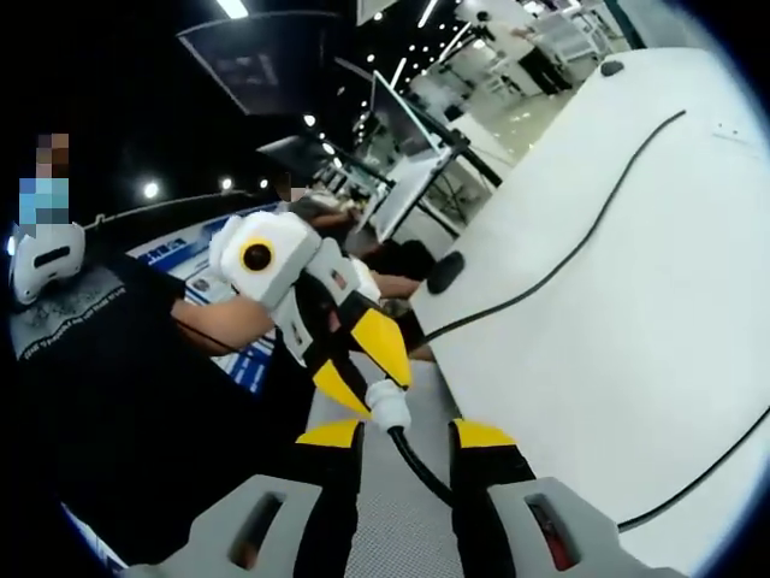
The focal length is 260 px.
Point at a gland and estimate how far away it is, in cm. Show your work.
Location: (388, 408)
Edge pixels: (369, 409), (406, 401)
Apparent size = sqrt((406 - 369)^2 + (409 - 401)^2) = 38 px
Actual size: about 2.0 cm
Distance from the camera = focal length * actual size / apparent size = 260 * 2.0 / 38 = 13.7 cm
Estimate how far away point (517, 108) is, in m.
2.785
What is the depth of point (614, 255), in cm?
20.9
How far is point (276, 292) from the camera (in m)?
0.179
